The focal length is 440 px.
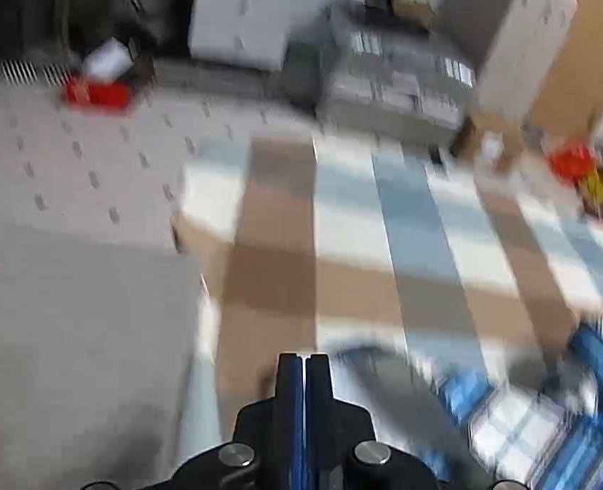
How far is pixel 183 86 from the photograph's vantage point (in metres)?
1.334

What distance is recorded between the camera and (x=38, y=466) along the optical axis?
12.0 centimetres

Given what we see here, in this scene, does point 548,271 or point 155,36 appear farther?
point 155,36

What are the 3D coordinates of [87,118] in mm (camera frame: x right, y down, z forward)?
(-591, -353, 1093)

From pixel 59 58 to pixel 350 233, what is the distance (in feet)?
4.988

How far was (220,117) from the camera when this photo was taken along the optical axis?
1230mm

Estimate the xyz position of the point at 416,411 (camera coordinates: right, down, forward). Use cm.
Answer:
(5.6, 8.1, 20.1)

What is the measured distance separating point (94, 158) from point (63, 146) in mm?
110

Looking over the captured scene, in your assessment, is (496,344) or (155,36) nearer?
(496,344)

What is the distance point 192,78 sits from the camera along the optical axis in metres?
1.374

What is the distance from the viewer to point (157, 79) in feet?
4.283

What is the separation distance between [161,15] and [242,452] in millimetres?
1537

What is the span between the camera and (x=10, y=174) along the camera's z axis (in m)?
0.871

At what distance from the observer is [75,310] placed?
170mm

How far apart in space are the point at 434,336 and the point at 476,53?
1.412m

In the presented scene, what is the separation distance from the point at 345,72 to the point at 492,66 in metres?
0.559

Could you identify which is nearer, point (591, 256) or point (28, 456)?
point (28, 456)

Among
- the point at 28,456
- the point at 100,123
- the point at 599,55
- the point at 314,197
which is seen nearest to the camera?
the point at 28,456

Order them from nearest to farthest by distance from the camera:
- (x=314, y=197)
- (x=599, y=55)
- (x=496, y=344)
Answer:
(x=496, y=344) < (x=314, y=197) < (x=599, y=55)

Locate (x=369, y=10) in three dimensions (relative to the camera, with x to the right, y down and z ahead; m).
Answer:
(0.207, -0.725, 1.224)

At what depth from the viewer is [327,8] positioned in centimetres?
151.8

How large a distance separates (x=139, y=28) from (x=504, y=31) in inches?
47.40

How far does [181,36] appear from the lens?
4.485 feet
